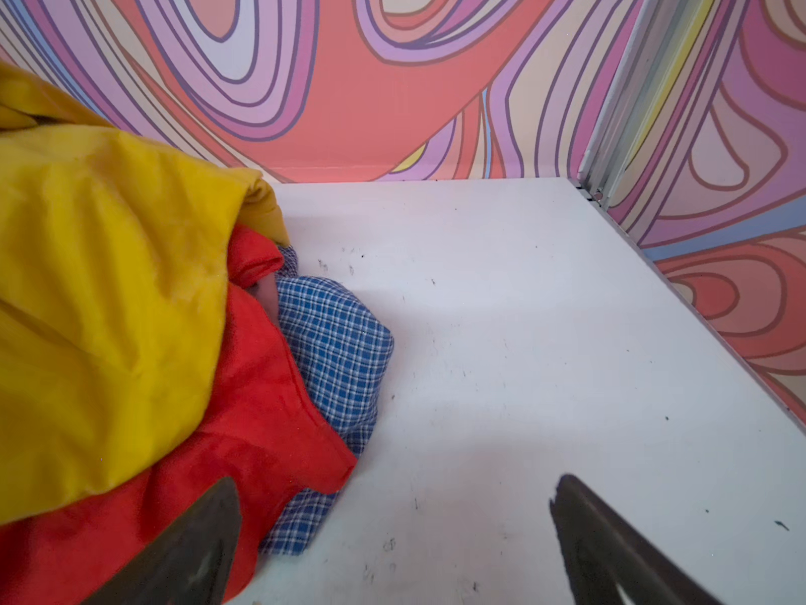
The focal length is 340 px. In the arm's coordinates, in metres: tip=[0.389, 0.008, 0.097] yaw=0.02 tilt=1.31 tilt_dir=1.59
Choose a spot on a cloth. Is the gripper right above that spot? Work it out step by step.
Cloth: at (341, 345)
Where the gripper would land: (386, 575)
Gap right in the image ≈ -0.023 m
Gap up in the image ≈ 0.079 m
Image right, in the arm's axes = (cos(yaw), sin(yaw)) = (cos(0.02), sin(0.02)) = (1.000, 0.020)
Image up, in the arm's axes = (-sin(yaw), cos(yaw)) = (-0.020, 1.000)
Move = gap right * image right + gap up * image up = -0.023 * (1.000, 0.020) + 0.079 * (-0.020, 1.000) = (-0.025, 0.079) m
New position = tip + move = (0.389, 0.008) + (-0.025, 0.079) = (0.364, 0.087) m
Distance to move = sqrt((-0.025)^2 + 0.079^2) = 0.083 m
Lined up (within 0.02 m)? 0.083 >= 0.02, so no
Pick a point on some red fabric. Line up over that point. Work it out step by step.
Red fabric: at (264, 439)
Where the gripper would land: (386, 575)
Gap right in the image ≈ -0.055 m
Gap up in the image ≈ 0.038 m
Image right, in the arm's axes = (cos(yaw), sin(yaw)) = (cos(0.02), sin(0.02)) = (1.000, 0.020)
Image up, in the arm's axes = (-sin(yaw), cos(yaw)) = (-0.020, 1.000)
Move = gap right * image right + gap up * image up = -0.055 * (1.000, 0.020) + 0.038 * (-0.020, 1.000) = (-0.056, 0.037) m
New position = tip + move = (0.389, 0.008) + (-0.056, 0.037) = (0.333, 0.045) m
Distance to move = sqrt((-0.056)^2 + 0.037^2) = 0.067 m
Lined up before the move (within 0.02 m)? 0.067 >= 0.02, so no
